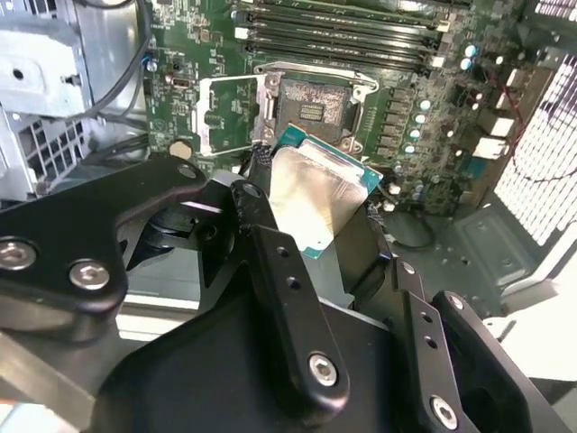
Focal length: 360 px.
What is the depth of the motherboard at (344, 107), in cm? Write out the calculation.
Physical size ≈ 30.4 cm
Endpoints: (147, 107), (512, 107)
Size in pixels = 512 − 147 = 365 px
Distance = focal length × physical size ÷ size in pixels = 360 × 30.4 ÷ 365 = 30.0 cm
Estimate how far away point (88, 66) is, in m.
0.30
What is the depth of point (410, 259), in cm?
31.2
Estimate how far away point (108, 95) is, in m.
0.25
